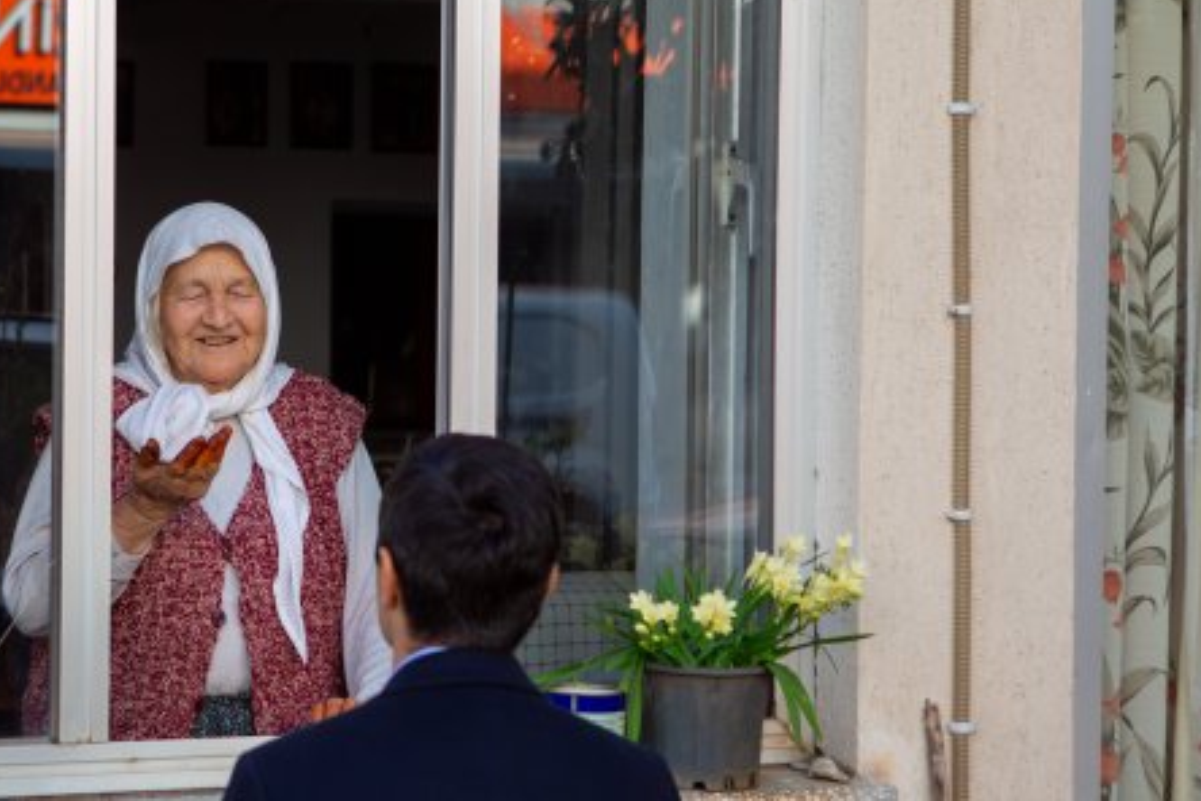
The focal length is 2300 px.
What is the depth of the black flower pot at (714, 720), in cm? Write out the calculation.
Edges: (640, 713), (770, 713)
Actual size ≈ 19.1 cm
Size in the image = 770 − 640 = 130 px
Distance = focal length × actual size ÷ size in the image = 2300 × 19.1 ÷ 130 = 337.9 cm
